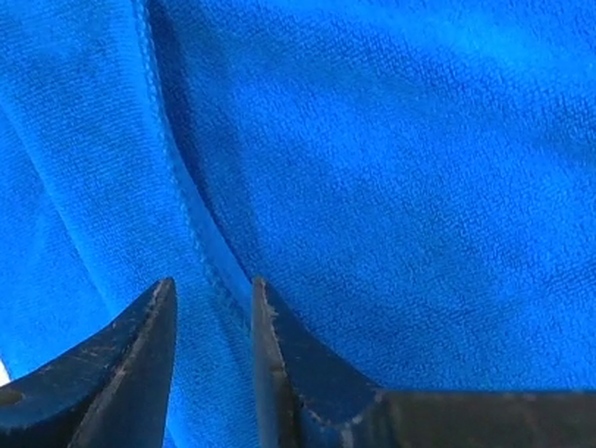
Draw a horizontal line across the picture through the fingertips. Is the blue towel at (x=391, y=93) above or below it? above
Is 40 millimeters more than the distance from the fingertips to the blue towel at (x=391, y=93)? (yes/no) no
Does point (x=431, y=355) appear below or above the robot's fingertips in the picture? below
